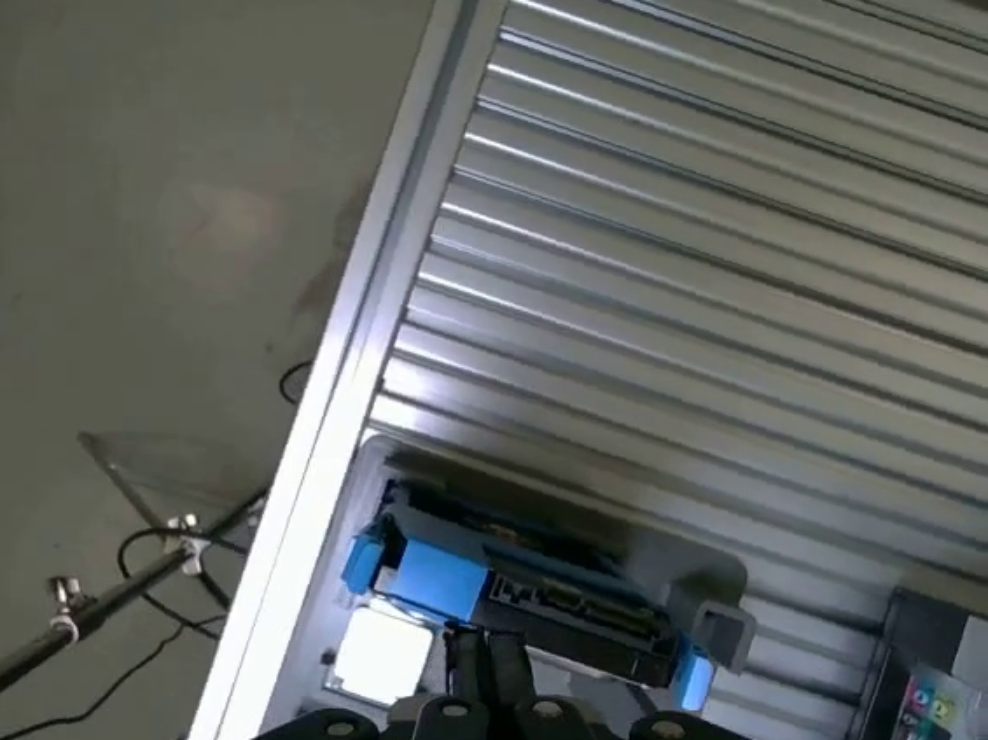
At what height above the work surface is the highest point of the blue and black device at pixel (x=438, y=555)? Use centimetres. 16.5
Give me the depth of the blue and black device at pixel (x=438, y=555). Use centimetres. 20.8
